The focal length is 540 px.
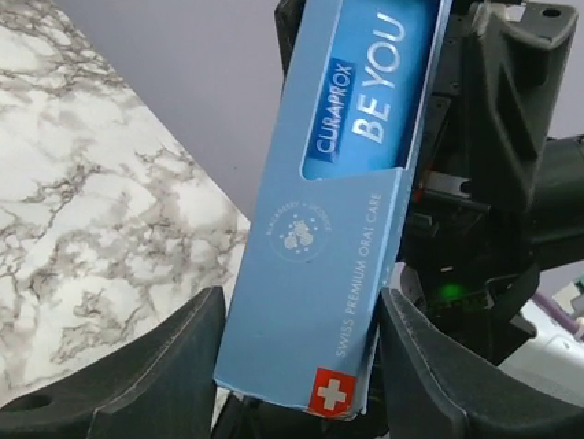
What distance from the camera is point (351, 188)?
0.130 metres

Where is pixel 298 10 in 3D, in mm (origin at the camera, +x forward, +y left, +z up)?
(162, -2, 62)

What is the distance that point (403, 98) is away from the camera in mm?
135

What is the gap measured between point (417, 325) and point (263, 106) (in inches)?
22.05

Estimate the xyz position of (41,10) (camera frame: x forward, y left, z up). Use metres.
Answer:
(0.563, 0.252, 0.211)

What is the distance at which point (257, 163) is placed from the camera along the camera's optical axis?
66.5cm

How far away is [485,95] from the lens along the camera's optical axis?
14.8 cm

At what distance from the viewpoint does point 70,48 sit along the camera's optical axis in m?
0.561

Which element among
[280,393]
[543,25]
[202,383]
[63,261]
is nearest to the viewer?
[202,383]

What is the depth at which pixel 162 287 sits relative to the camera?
0.445 metres

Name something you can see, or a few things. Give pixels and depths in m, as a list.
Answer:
- carton (358, 133): 0.135 m

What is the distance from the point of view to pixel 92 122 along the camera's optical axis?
513 mm

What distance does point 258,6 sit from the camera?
23.86 inches

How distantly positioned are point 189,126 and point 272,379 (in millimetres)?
570

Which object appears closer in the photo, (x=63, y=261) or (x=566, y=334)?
(x=566, y=334)

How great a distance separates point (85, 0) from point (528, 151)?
23.40 inches

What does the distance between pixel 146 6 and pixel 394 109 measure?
569 millimetres
